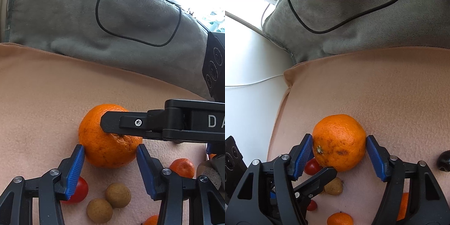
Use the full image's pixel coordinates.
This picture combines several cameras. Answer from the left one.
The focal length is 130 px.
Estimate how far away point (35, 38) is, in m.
0.197
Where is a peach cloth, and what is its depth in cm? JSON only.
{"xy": [18, 108], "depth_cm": 14.4}
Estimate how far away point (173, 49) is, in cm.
22.2
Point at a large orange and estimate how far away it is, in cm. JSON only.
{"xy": [107, 148], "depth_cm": 11.5}
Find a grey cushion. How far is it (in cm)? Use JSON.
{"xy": [92, 26], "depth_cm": 19.3}
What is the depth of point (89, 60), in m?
0.240
